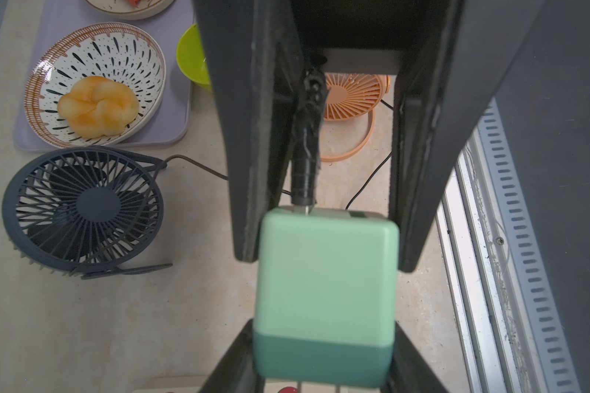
Prompt: How far ahead of your fingertips is the dark fan, counting only the way the gripper faces?
Response: 15.7 centimetres

Prompt: In which lateral direction, left or right, does the dark fan sit relative to the gripper?
Response: left

